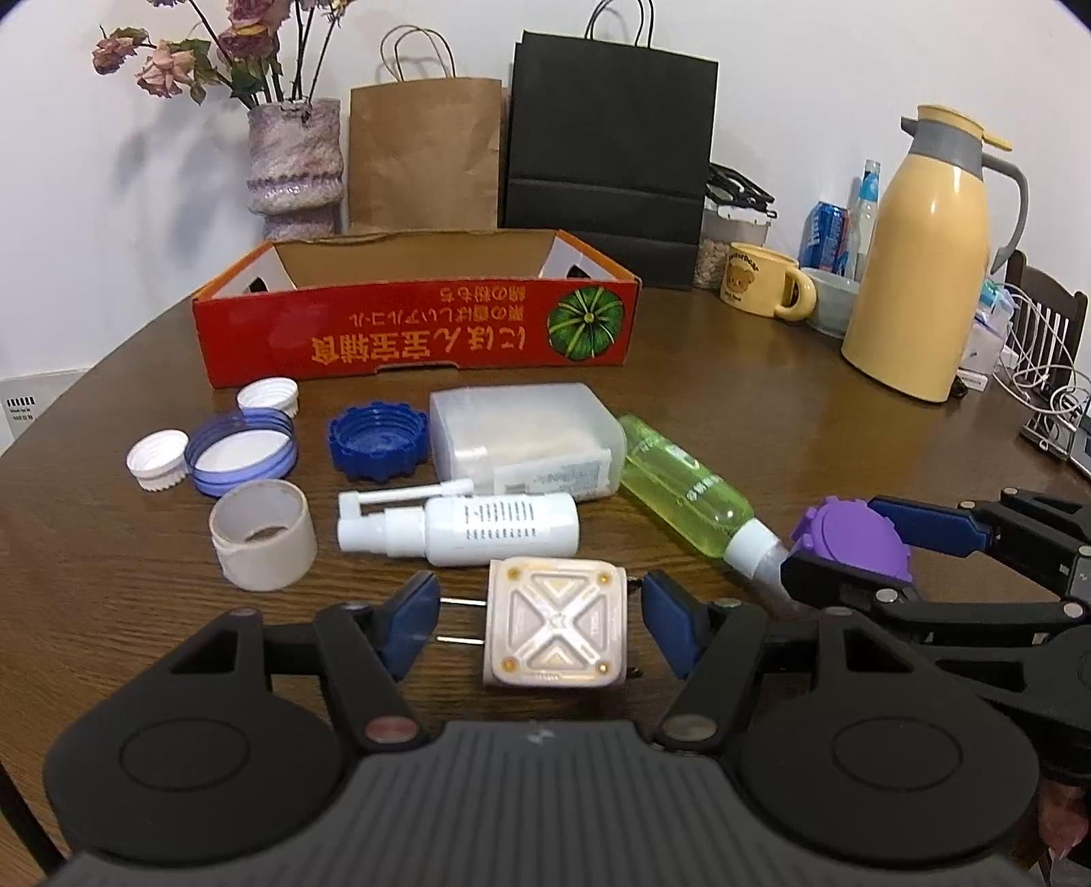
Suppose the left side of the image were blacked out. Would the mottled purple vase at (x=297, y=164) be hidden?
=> yes
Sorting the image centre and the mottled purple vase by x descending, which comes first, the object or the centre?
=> the centre
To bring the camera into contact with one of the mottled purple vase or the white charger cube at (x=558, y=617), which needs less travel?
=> the white charger cube
